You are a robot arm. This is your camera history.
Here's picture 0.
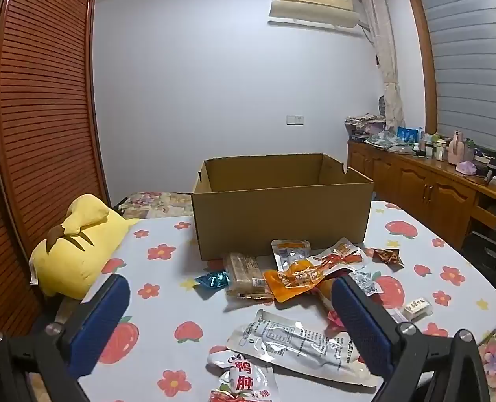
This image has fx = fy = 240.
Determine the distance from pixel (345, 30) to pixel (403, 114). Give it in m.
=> 1.04
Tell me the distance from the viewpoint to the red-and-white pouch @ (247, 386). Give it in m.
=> 0.18
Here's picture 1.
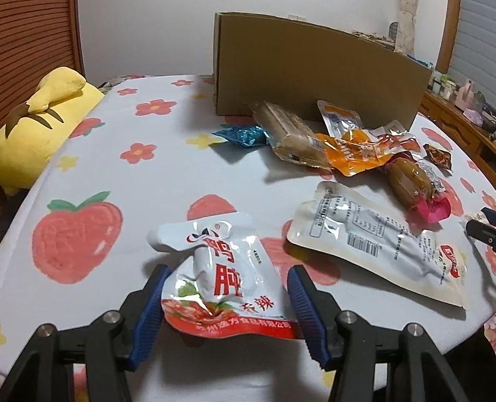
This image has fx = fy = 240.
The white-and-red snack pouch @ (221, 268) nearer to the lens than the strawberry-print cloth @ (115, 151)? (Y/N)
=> Y.
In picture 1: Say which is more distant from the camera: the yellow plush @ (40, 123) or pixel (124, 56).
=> pixel (124, 56)
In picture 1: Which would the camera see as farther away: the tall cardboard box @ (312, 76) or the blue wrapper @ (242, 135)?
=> tall cardboard box
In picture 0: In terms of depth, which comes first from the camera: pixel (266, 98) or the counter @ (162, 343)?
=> counter @ (162, 343)
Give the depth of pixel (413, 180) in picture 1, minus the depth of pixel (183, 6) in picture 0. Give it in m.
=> -1.46
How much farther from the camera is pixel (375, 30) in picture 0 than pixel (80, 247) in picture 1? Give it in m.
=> 1.48
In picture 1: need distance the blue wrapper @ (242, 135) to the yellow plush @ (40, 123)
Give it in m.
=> 0.46
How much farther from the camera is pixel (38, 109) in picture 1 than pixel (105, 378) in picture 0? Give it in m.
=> 0.17
